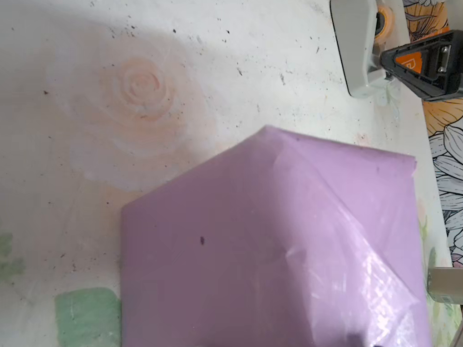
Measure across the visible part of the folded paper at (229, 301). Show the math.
Physical size ≈ 13.9 cm
Edges: (123, 303), (425, 299)
Apparent size = √((425 - 123)² + (303 - 299)²) = 302 px
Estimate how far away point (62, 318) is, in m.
0.145
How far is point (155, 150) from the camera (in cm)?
19.0
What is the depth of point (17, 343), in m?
0.132
